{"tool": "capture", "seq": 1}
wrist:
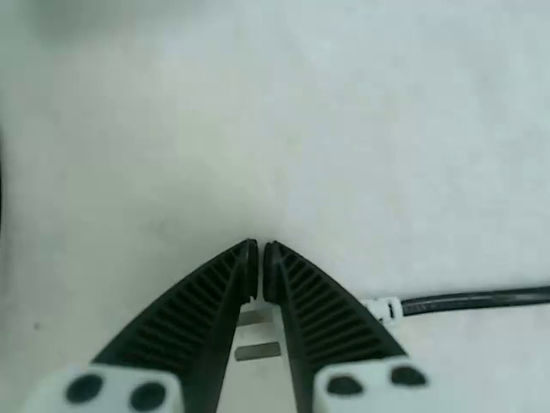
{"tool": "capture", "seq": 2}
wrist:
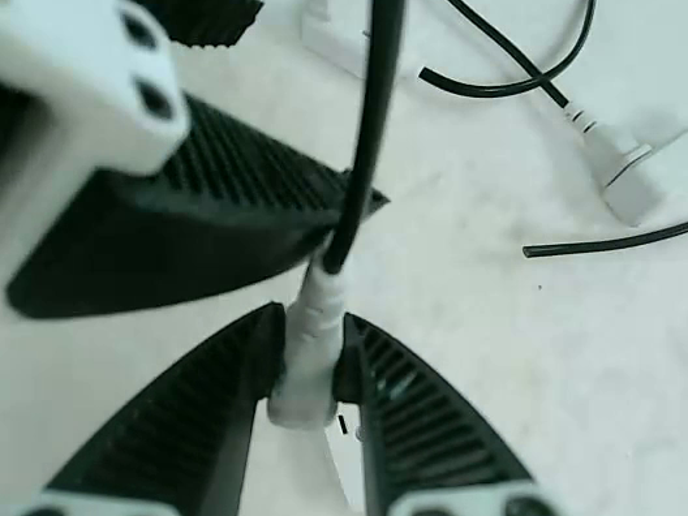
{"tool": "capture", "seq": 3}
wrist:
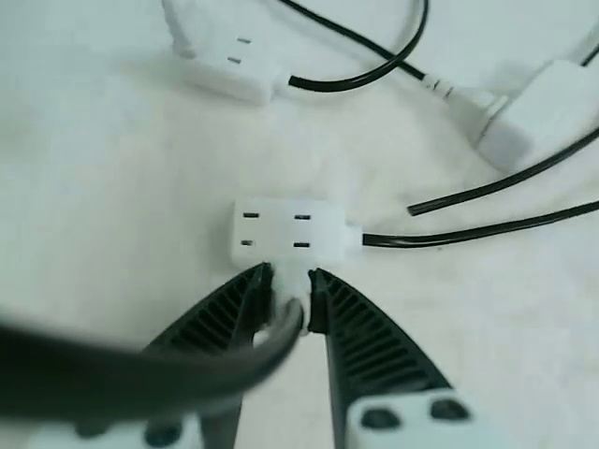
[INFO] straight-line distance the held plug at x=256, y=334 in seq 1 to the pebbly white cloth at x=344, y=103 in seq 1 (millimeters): 81
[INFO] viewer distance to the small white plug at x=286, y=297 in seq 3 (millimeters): 129
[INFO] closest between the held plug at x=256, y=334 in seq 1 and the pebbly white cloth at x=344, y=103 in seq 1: pebbly white cloth
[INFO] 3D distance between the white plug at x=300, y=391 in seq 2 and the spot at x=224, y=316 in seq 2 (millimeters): 114
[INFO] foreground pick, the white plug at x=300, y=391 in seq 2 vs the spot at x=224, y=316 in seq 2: white plug at x=300, y=391 in seq 2
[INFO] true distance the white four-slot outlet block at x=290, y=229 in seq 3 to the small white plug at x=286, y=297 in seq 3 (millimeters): 52
